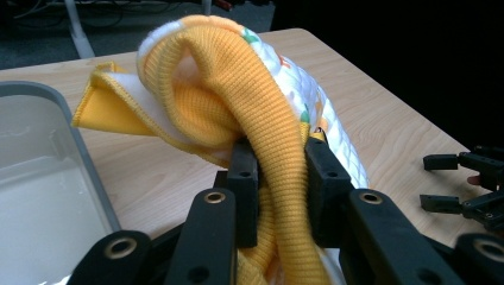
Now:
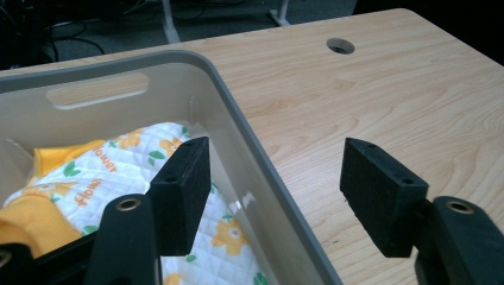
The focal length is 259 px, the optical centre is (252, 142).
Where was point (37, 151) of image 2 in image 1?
out of view
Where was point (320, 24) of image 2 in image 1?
hidden
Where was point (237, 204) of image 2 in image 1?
hidden
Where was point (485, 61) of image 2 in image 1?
[364, 77]
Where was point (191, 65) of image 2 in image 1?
[41, 98]
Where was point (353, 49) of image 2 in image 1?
hidden
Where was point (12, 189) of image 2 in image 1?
out of view
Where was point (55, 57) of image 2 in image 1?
out of view
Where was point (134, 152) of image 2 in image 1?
out of view
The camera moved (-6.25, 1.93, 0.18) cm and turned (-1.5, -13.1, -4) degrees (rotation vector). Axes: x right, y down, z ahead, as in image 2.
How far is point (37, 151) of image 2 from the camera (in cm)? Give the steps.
Same point in image 1: out of view, so can't triangulate
Depth ≈ 21.9 cm
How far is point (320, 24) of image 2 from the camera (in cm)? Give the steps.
Same point in image 1: hidden, so can't triangulate
Depth ≈ 47.8 cm
